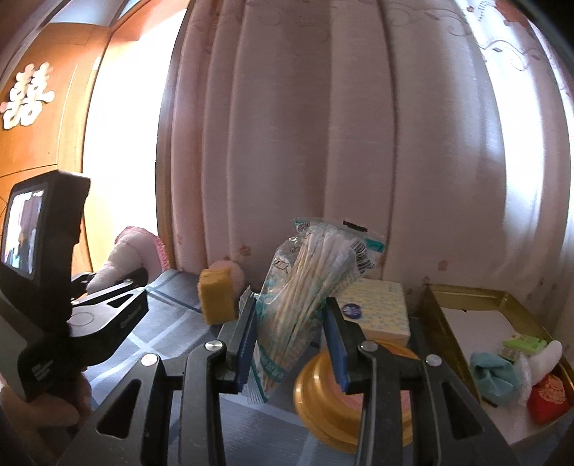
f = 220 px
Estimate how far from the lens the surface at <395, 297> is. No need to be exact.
Approximately 25 cm
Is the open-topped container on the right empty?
No, it holds several items.
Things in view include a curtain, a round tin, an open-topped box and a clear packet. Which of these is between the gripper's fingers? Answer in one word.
Packet
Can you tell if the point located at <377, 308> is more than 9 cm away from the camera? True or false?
True
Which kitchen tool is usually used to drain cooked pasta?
A colander
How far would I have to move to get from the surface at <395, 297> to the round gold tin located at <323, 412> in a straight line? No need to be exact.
Approximately 18 cm
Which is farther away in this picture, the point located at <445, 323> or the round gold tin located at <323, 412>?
The point located at <445, 323>
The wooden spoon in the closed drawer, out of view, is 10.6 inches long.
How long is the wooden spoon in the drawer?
10.6 inches
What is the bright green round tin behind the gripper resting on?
The round tin is gold, not green, and it rests on a greyish-blue surface.
